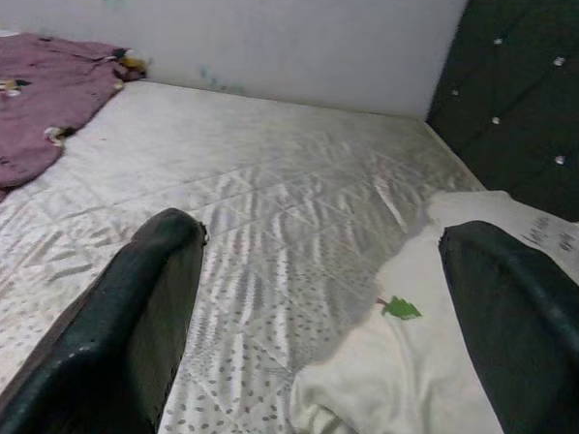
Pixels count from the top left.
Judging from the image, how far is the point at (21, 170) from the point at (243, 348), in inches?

I get 23.9 in.

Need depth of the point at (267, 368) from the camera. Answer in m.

About 0.521 m.

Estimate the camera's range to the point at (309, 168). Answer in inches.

That's 40.4 in.

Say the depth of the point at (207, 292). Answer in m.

Roughly 0.617 m.

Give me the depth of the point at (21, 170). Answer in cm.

79.9 cm or so.

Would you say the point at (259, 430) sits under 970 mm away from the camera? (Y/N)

Y

